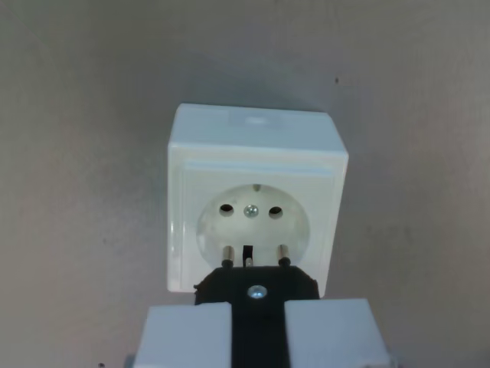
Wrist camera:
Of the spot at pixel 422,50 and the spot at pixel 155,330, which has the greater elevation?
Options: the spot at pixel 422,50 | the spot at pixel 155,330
the spot at pixel 155,330
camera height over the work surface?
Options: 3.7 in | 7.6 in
7.6 in
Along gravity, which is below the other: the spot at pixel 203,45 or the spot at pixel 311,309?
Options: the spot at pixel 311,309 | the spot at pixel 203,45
the spot at pixel 203,45
